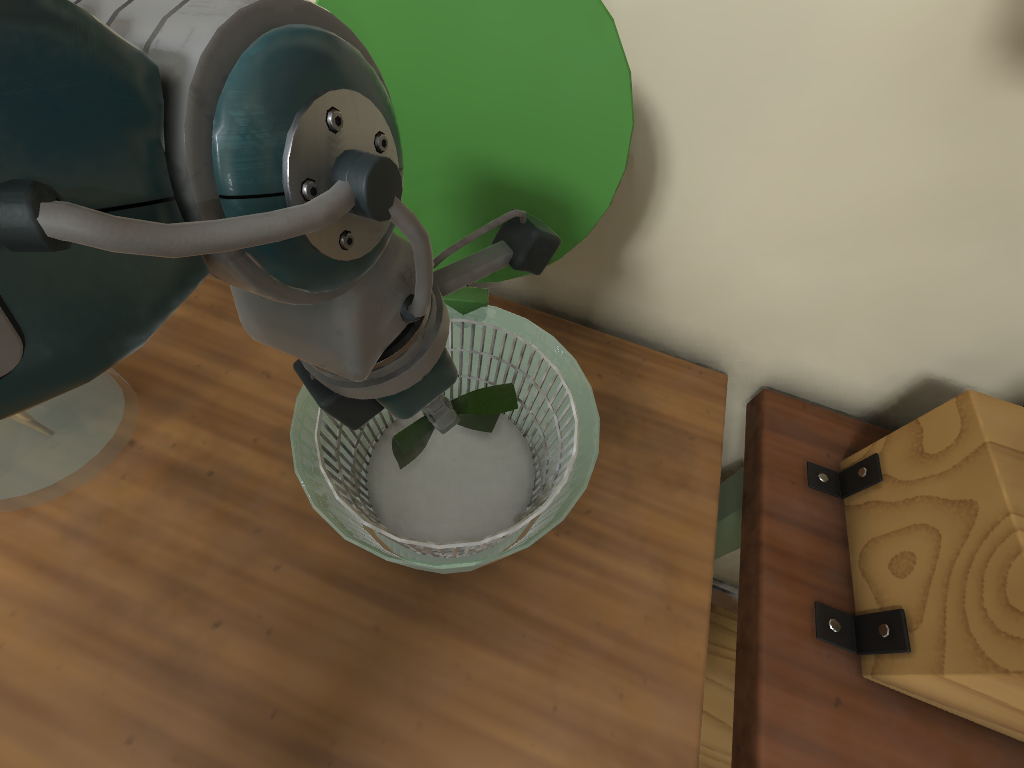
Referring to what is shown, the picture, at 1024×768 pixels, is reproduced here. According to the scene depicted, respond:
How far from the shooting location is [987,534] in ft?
0.94

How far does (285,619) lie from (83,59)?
35.4 cm

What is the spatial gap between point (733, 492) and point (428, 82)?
566 millimetres

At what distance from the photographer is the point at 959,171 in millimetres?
311

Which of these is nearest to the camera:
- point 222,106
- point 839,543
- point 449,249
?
point 222,106

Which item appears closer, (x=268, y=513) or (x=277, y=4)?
(x=277, y=4)

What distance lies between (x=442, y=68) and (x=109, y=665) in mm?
439

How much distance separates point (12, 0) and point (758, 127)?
40.3cm

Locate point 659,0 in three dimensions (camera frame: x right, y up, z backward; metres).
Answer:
(0.102, 0.265, -0.296)

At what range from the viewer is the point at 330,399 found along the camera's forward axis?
0.636 ft

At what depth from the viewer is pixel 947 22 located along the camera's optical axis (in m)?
0.26

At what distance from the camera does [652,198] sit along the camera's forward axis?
401 mm

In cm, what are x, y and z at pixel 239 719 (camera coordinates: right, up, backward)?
(-18.1, -22.3, -28.6)

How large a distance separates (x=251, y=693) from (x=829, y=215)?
0.57m

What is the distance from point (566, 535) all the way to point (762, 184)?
342 mm

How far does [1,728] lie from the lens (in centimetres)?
27.1

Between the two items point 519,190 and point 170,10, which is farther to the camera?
point 519,190

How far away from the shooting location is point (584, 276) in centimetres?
49.6

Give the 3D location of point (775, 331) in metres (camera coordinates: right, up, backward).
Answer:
(0.285, 0.057, -0.464)

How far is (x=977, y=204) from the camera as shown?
0.32 meters

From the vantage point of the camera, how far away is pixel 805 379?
1.638 feet

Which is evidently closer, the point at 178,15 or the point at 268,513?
the point at 178,15

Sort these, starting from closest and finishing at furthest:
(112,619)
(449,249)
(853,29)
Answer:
(449,249) → (853,29) → (112,619)
